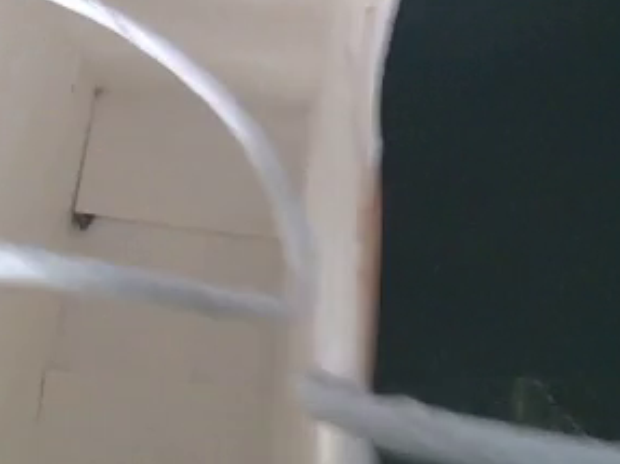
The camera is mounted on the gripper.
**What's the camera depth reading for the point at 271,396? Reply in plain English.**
Maybe 39.6 cm.

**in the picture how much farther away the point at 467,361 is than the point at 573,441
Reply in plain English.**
Roughly 32.0 cm farther from the camera.

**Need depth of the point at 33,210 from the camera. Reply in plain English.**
34.7 cm or so.

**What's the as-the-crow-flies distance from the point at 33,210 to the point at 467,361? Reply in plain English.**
Best guess: 20.4 cm.

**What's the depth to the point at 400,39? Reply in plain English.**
That's 43.3 cm.

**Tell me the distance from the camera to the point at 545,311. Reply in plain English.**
It's 40.5 cm away.

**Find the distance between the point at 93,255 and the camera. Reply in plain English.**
Estimated at 41.0 cm.

